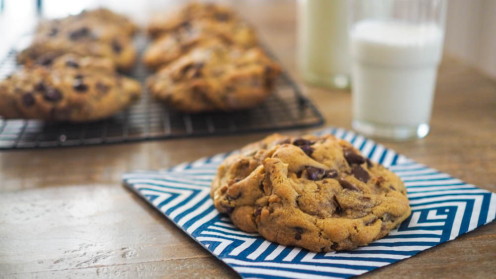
* **the white milk in glass located at (x=394, y=72) span across:** 0.070 m
